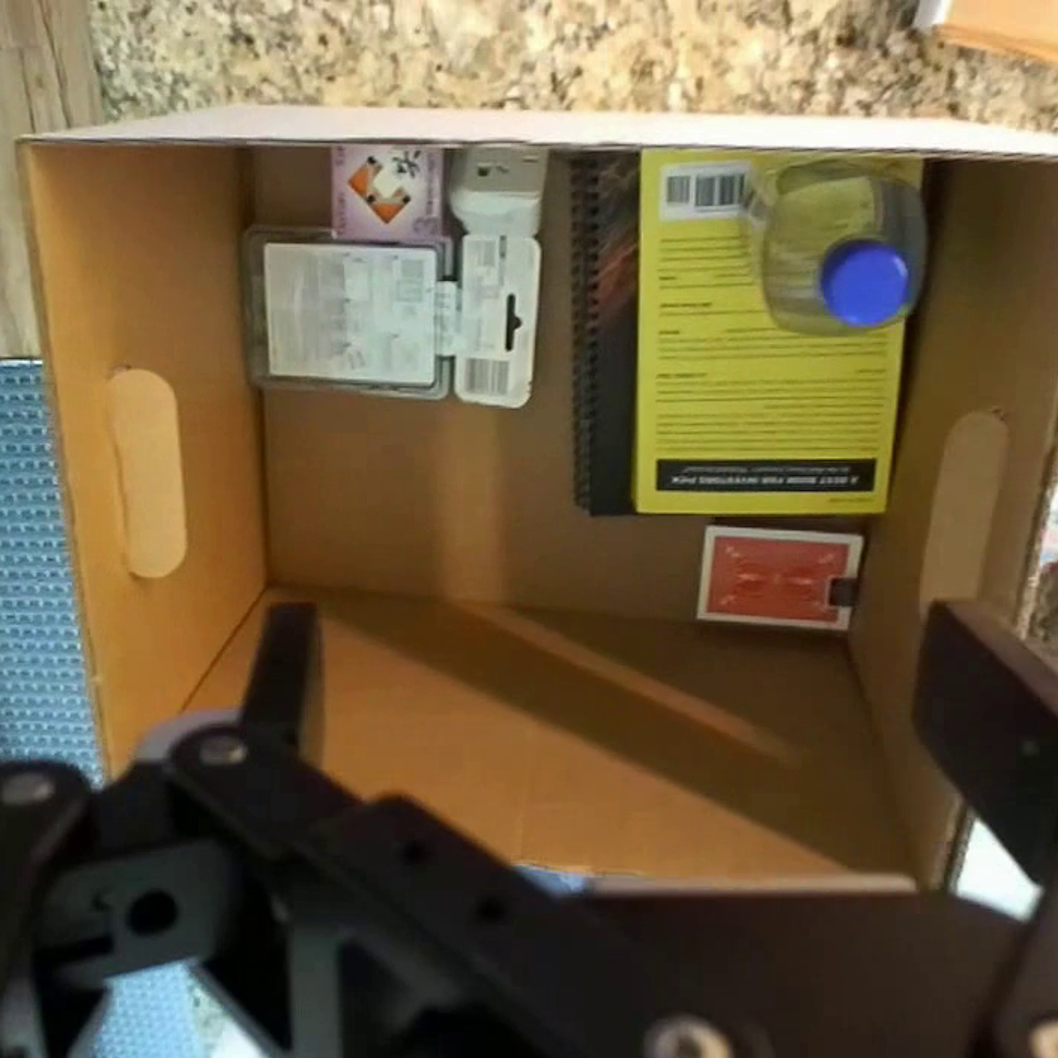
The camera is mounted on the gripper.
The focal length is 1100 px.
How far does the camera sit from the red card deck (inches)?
Looking through the camera, the red card deck is about 26.8in away.
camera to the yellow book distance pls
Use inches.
Relative to the camera, the yellow book sits at a depth of 24.3in.
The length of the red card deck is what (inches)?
From one end to the other, the red card deck is roughly 3.6in.
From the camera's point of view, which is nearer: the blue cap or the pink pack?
Of the blue cap and the pink pack, nearest the camera position is the blue cap.
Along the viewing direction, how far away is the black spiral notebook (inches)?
Seen from the camera, the black spiral notebook lies at a depth of 25.5in.
